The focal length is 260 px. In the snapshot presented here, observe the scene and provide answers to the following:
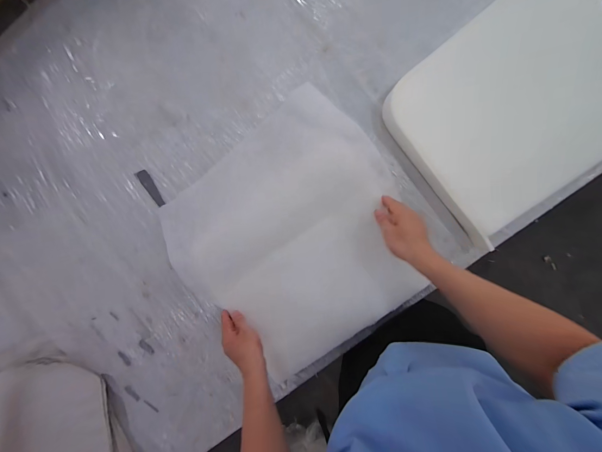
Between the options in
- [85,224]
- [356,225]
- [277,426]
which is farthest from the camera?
[85,224]

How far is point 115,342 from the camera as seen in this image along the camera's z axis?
2.361 ft

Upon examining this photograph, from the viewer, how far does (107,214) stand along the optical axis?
0.69 meters

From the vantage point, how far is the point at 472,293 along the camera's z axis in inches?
15.71

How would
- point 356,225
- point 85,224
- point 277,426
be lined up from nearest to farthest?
point 277,426 → point 356,225 → point 85,224

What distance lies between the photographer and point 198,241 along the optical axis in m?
0.61

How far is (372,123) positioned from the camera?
628 millimetres

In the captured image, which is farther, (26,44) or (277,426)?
(26,44)

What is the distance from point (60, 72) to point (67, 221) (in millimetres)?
374

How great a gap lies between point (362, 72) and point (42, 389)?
1.17 metres

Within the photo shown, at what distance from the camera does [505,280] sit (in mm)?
1207

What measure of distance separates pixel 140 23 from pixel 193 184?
1.323ft

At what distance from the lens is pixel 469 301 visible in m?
0.40

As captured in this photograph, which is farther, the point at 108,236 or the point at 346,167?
the point at 108,236

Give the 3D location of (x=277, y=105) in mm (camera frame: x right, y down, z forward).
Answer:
(-56, -293, 638)

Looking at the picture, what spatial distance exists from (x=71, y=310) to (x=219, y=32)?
2.691ft

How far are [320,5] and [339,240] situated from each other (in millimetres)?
551

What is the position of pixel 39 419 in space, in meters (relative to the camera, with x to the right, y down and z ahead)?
(-0.725, 0.534, 0.725)

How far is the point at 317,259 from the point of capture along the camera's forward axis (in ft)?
1.99

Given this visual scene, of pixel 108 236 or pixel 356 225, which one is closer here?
pixel 356 225

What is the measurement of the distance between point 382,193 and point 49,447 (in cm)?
117.8

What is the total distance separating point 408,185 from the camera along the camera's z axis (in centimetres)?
64.8

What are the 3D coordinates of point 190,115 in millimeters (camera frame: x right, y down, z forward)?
(-273, -273, 649)
